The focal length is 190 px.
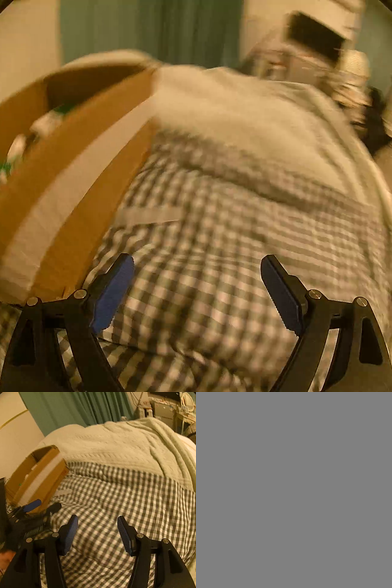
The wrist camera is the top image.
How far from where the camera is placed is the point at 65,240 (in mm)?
115

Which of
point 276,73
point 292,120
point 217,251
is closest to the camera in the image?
point 217,251

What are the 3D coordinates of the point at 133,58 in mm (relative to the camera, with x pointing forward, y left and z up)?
(526, 236, 523)

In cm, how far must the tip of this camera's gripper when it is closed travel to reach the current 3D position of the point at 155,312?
7.0

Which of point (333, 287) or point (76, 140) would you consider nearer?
point (76, 140)

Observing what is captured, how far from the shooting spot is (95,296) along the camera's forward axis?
6.4cm

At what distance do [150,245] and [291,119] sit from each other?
1.436ft

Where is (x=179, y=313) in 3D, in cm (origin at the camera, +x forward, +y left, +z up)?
(13.5, 1.5, -10.0)

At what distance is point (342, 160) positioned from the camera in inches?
12.77

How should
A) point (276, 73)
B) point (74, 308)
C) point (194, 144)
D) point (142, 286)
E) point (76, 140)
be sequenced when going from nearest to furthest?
point (74, 308) → point (76, 140) → point (142, 286) → point (194, 144) → point (276, 73)

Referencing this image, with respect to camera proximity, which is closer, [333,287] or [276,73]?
[333,287]

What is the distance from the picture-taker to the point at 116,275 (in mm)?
82

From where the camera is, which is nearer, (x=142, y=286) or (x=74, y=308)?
(x=74, y=308)

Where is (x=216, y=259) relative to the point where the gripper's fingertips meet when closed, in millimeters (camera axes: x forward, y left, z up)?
(67, -20, -29)

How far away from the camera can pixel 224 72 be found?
0.543 metres

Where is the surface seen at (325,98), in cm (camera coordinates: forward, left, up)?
(45.6, -44.5, 35.0)

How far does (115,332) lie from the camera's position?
121mm

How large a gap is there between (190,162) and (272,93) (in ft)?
1.423

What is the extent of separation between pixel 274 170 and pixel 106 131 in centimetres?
23.9

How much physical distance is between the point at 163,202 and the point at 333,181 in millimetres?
300

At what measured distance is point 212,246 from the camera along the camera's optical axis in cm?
21.1

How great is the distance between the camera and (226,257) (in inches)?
7.92

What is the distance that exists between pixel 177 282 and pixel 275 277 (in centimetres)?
10.0

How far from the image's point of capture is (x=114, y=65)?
187 millimetres

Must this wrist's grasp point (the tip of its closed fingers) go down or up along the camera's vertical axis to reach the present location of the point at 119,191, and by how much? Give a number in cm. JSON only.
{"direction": "up", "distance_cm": 4.7}

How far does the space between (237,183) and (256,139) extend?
97 millimetres

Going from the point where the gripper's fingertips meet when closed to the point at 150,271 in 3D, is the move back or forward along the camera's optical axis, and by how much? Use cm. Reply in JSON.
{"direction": "forward", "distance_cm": 3.7}
